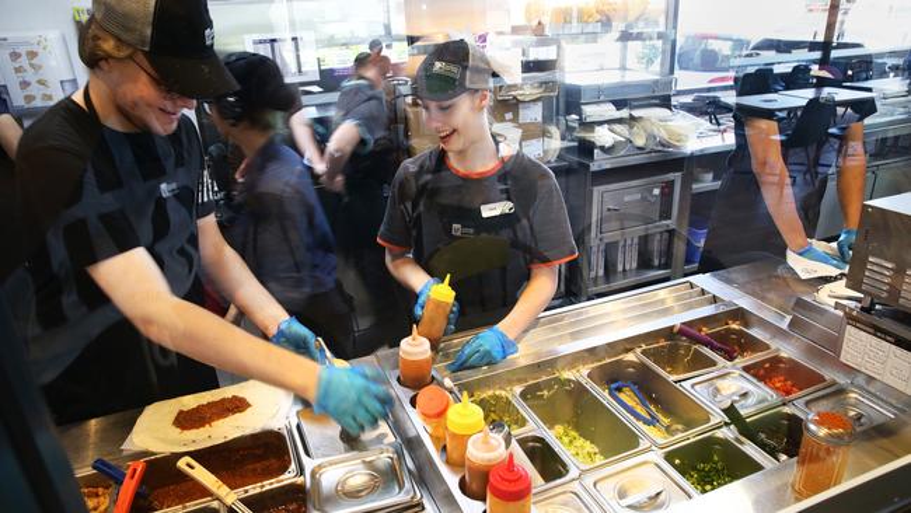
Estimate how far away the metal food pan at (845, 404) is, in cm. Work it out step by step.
Endpoints: (806, 396), (892, 419)
Physical size ≈ 20.1 cm
Size in pixels = √((892 − 806)² + (419 − 396)²) = 89 px
Focal length ≈ 560 px
Distance = focal length × physical size ÷ size in pixels = 560 × 20.1 ÷ 89 = 126.5 cm
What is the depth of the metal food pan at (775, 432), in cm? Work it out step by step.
Endpoints: (748, 421), (803, 421)
Physical size ≈ 12.5 cm
Size in pixels = 803 − 748 = 55 px
Distance = focal length × physical size ÷ size in pixels = 560 × 12.5 ÷ 55 = 127.3 cm
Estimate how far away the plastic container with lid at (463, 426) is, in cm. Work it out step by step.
Endpoints: (478, 405), (446, 462)
Physical size ≈ 12.3 cm
Size in pixels = √((478 − 446)² + (462 − 405)²) = 65 px
Distance = focal length × physical size ÷ size in pixels = 560 × 12.3 ÷ 65 = 106.0 cm
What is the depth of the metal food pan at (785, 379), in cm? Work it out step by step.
Endpoints: (742, 367), (829, 383)
Physical size ≈ 22.8 cm
Size in pixels = √((829 − 742)² + (383 − 367)²) = 88 px
Distance = focal length × physical size ÷ size in pixels = 560 × 22.8 ÷ 88 = 145.1 cm
